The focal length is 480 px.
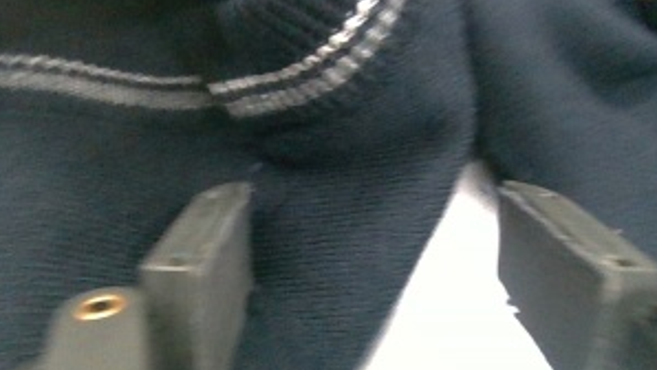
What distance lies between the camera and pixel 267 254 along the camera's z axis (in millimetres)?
99

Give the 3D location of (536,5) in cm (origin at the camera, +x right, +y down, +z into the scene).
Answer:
(7.0, -6.0, 16.0)

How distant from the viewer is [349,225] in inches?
4.01

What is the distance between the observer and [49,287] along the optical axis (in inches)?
3.25

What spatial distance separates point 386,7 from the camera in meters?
0.095

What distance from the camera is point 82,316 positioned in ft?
0.211

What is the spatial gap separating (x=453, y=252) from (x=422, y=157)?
0.041m

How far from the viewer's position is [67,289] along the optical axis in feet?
0.275

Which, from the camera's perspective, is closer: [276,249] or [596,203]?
[276,249]

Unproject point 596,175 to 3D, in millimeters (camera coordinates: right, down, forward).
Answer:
(78, -3, 139)

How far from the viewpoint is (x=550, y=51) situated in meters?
0.155

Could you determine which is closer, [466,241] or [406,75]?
[406,75]

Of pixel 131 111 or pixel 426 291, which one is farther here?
pixel 426 291

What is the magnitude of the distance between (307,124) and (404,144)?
24mm

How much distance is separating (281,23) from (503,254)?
0.064 metres

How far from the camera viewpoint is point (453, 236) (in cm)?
14.3

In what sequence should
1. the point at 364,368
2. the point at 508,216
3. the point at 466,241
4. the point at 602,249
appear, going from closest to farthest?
the point at 602,249 < the point at 508,216 < the point at 364,368 < the point at 466,241

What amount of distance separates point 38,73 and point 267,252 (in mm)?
56

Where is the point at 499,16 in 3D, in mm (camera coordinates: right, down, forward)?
(54, -53, 151)

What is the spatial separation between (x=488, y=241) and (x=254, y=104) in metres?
0.084

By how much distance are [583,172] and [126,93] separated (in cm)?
12.3

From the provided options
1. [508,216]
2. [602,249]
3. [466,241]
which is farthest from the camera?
[466,241]

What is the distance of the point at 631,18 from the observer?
16.6 cm
